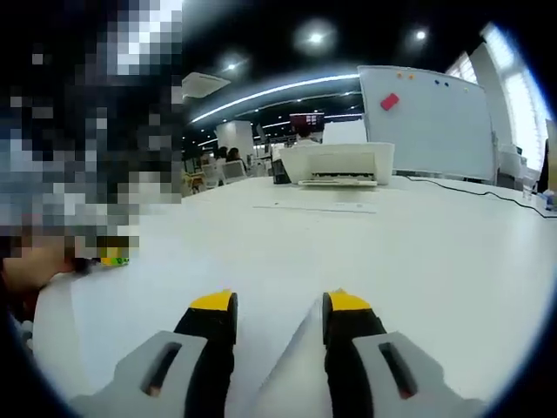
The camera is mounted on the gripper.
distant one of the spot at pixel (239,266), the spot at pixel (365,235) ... The spot at pixel (365,235).
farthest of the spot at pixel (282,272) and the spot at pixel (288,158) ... The spot at pixel (288,158).
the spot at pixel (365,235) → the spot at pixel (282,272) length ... 5 inches.
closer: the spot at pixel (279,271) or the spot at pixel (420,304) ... The spot at pixel (420,304).
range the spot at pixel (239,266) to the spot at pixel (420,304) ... 8 inches.
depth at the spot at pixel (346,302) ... 4 inches.
